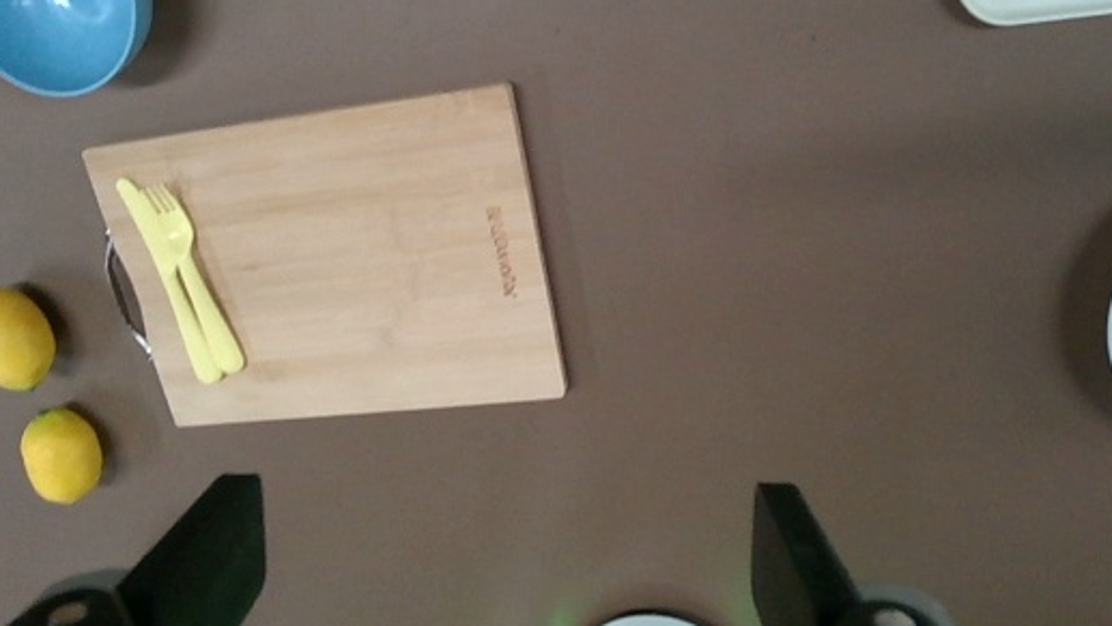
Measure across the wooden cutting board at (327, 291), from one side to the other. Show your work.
True span ~ 23.4 cm
Edge pixels: (301, 117), (346, 411)
Span in pixels = sqrt((346 - 301)**2 + (411 - 117)**2) = 297 px
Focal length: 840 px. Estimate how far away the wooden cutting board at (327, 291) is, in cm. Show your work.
Depth = focal length * true span / span in pixels = 840 * 23.4 / 297 = 66.2 cm
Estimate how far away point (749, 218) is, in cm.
58.1
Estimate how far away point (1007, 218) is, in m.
0.559
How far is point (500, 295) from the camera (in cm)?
61.0
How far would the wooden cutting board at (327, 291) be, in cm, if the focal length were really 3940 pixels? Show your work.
Depth = focal length * true span / span in pixels = 3940 * 23.4 / 297 = 310.4 cm
